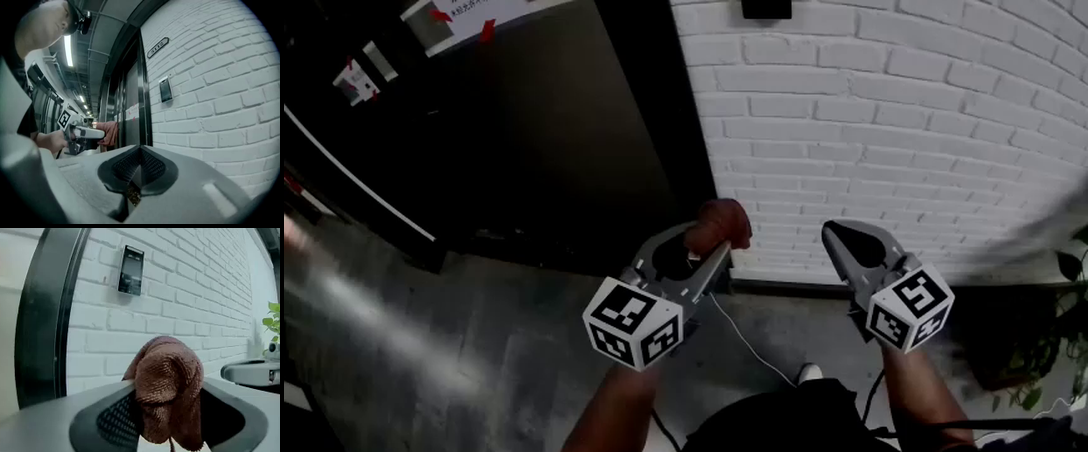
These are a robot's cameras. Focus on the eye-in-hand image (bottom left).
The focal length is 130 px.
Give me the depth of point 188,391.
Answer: 3 in.
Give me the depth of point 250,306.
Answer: 37 in.
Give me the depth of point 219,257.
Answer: 25 in.
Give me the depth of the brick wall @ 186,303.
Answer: 20 in.
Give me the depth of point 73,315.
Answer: 13 in.
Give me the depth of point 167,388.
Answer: 3 in.
